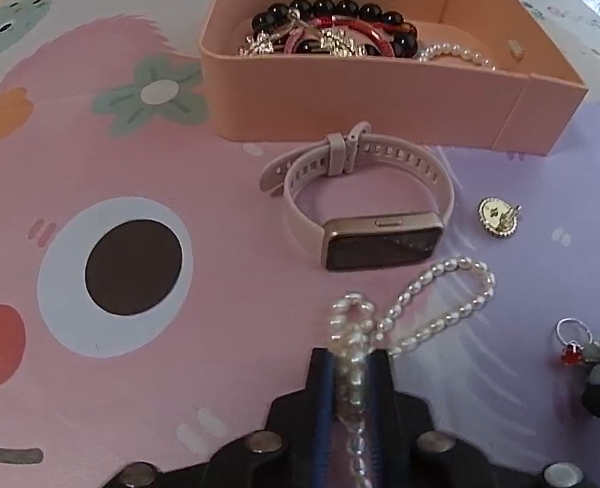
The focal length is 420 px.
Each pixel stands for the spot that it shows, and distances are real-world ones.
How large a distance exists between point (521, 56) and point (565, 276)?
0.136 meters

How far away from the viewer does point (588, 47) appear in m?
0.279

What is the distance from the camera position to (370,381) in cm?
10.7

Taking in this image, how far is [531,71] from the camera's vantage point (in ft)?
0.645

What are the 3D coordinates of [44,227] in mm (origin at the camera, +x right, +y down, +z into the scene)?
(-116, -7, 162)

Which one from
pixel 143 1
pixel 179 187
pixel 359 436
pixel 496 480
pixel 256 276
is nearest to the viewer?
pixel 496 480

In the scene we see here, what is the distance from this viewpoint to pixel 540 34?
0.599ft

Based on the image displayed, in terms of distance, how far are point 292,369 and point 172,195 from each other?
0.089 m

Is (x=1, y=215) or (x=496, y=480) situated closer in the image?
(x=496, y=480)

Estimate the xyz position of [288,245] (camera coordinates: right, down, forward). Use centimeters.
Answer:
(-0.5, 0.0, 16.1)

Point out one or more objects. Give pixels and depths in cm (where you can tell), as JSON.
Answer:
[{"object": "white pearl necklace", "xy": [431, 306]}, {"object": "gold round pendant", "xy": [498, 218], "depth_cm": 16.5}, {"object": "pink smartwatch", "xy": [363, 201], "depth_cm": 17.3}, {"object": "pink box", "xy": [363, 93], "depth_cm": 16.5}]

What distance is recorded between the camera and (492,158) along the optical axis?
19.1cm

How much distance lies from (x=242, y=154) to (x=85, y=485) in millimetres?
150

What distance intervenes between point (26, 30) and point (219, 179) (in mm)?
264

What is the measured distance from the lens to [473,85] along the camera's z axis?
158 millimetres

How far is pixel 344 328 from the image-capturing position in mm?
142

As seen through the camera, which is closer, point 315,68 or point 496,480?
point 496,480

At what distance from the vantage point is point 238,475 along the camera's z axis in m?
0.069
